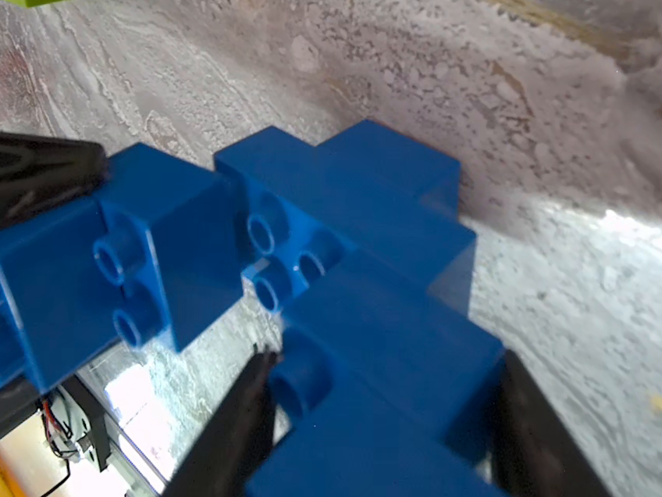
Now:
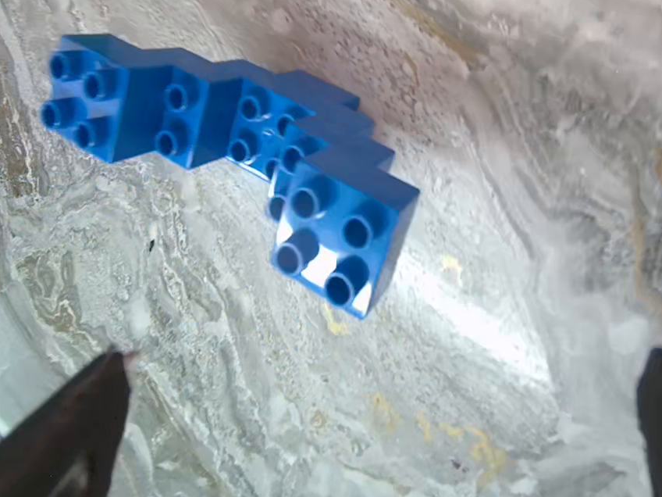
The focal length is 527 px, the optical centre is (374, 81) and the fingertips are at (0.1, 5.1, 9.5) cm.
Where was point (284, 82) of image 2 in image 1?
[324, 159]
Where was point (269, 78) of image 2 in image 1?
[301, 160]
